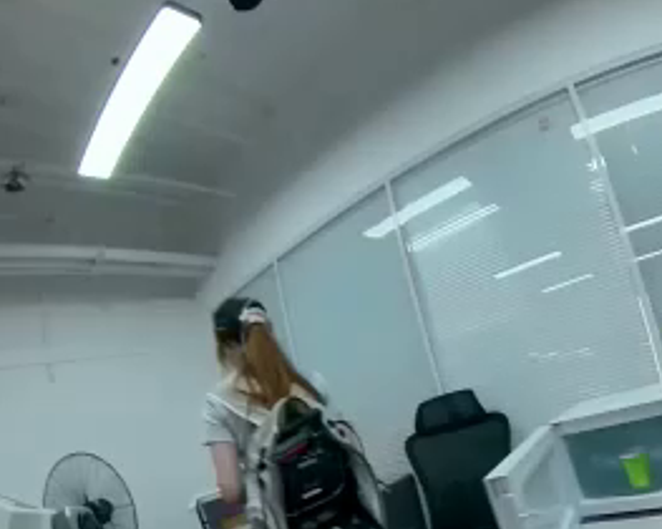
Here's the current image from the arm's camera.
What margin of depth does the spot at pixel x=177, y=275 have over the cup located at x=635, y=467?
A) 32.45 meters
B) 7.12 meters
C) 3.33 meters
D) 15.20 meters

C

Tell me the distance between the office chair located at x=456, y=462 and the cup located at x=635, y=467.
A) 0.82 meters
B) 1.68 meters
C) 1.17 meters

C

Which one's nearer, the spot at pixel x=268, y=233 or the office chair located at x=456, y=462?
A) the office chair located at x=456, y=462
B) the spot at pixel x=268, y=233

A

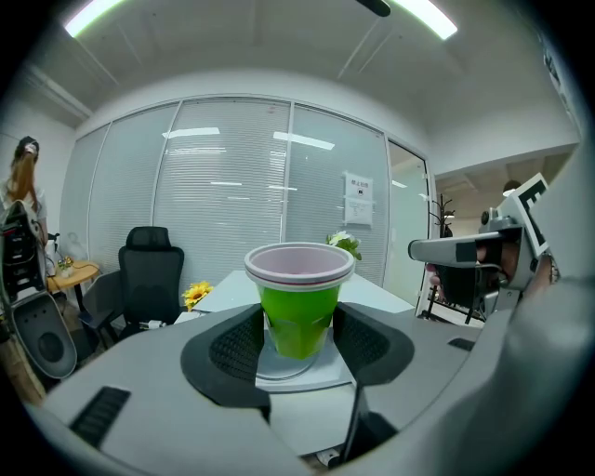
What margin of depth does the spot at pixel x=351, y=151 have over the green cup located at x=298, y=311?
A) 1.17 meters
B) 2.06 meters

A

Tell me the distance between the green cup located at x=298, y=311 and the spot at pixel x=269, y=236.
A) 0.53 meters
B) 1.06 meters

B

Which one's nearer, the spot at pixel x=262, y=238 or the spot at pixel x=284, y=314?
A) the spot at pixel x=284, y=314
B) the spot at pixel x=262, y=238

A

